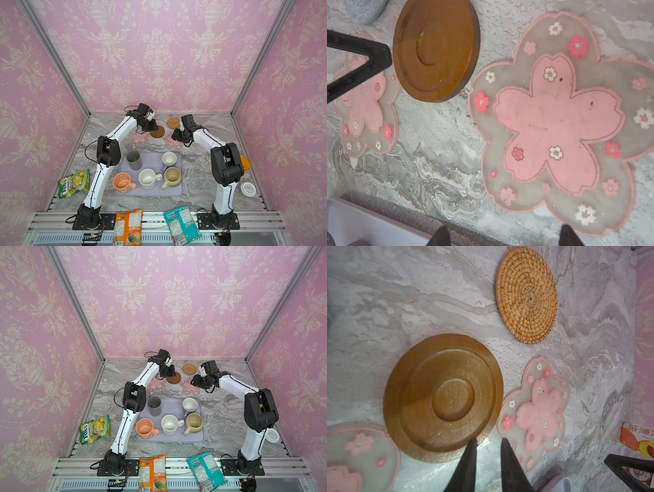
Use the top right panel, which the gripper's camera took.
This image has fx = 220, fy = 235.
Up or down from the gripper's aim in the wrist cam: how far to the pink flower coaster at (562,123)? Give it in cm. up: 0.8 cm
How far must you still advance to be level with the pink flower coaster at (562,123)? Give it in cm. roughly 8.2 cm
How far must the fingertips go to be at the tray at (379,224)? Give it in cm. roughly 24.2 cm
